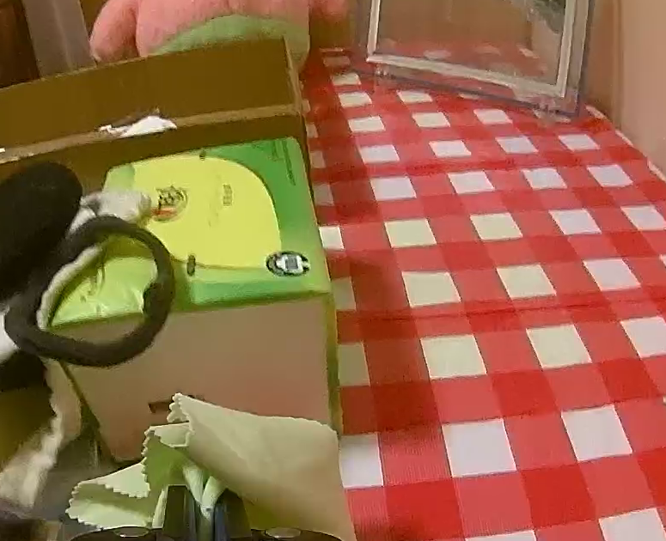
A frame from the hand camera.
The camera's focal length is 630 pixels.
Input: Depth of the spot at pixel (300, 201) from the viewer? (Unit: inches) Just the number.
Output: 9.8
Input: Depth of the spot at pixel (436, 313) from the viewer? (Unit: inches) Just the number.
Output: 12.4
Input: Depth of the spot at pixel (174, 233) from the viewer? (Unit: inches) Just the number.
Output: 9.1
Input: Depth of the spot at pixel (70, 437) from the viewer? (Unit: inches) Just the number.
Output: 7.7
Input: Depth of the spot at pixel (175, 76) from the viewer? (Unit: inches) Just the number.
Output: 20.7
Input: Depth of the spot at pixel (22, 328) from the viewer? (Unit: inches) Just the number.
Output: 7.3
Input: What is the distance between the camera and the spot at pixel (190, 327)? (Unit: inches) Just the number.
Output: 8.1
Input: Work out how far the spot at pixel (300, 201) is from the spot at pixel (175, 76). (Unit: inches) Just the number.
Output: 13.0
